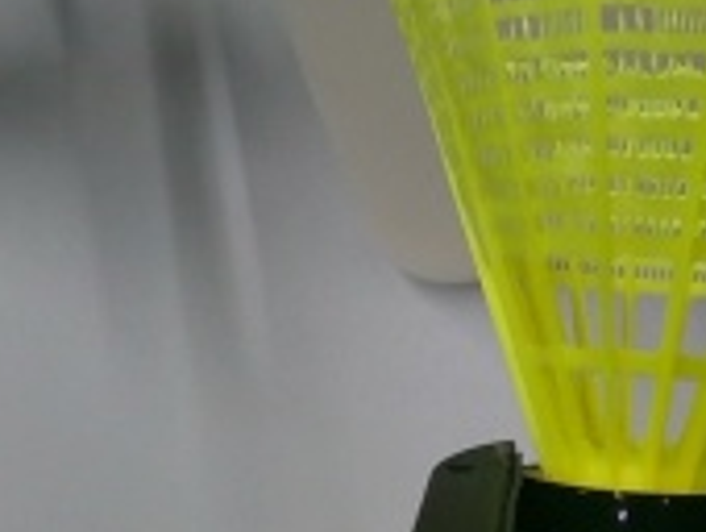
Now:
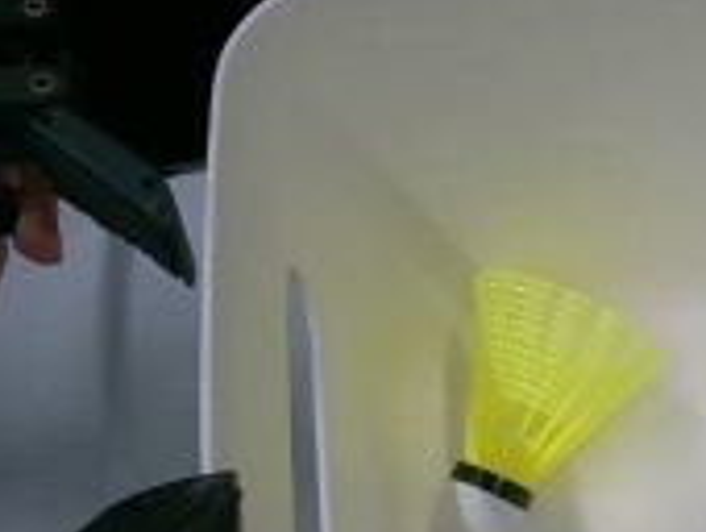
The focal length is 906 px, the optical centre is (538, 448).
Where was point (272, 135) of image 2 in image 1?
out of view
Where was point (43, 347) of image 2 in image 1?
out of view
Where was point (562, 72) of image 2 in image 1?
out of view
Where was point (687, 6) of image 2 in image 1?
out of view
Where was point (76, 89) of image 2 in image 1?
out of view
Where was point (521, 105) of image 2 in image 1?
out of view
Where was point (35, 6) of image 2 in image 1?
moved
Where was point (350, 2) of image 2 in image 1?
out of view
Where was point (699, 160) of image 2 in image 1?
out of view
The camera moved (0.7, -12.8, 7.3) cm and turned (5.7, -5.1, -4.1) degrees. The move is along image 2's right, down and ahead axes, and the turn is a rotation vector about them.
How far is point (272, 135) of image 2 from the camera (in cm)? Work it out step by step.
In image 1: out of view, so can't triangulate
Depth ~ 21.0 cm
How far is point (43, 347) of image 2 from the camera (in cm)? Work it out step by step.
In image 1: out of view, so can't triangulate
Depth ~ 34.6 cm
